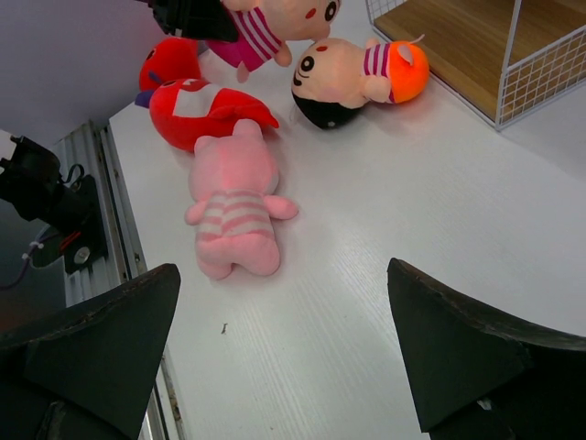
**Question:** Scanning the camera image from right to left, does the pink animal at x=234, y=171 show up earlier than the gripper? Answer in JSON.
**Answer:** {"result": "no"}

**Question:** Suppose the pink animal is to be moved into the doll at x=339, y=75's column of the photo. Is the needed shift toward the left? Answer in JSON.
**Answer:** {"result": "no"}

**Question:** Which of the doll or the pink animal survives longer if the picture is cropped downward from its top? Answer in JSON.
**Answer:** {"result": "the pink animal"}

